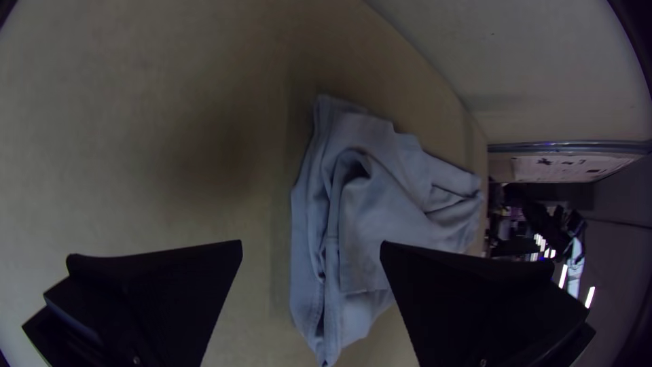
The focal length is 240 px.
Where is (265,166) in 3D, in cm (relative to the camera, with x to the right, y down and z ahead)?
(-3.2, -1.4, 16.6)

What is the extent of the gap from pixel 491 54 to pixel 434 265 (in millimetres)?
471

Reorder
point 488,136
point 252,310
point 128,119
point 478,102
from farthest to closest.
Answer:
point 488,136 → point 478,102 → point 252,310 → point 128,119

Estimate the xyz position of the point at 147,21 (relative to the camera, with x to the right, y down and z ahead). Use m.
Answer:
(-0.112, -0.113, 0.099)

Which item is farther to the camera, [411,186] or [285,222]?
[411,186]

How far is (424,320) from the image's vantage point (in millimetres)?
66

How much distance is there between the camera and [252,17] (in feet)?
0.49

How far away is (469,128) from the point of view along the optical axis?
0.53m

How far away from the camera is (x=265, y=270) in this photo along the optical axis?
166 mm

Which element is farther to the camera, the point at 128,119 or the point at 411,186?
the point at 411,186

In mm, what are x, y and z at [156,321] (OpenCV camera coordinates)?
(-41, 36, 44)

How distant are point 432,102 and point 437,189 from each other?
0.506ft

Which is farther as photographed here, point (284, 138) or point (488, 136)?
point (488, 136)

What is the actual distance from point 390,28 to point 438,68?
193mm

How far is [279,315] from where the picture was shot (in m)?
0.17

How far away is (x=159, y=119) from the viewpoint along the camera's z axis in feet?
0.39

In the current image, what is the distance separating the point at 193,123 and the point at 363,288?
16.1cm

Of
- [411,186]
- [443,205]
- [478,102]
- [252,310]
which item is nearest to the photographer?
[252,310]

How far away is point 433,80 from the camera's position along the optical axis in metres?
0.36

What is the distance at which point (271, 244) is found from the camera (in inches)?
6.66

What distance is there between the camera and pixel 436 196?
323mm

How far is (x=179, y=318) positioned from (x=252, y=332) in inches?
5.10

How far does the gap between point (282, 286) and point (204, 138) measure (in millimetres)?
126
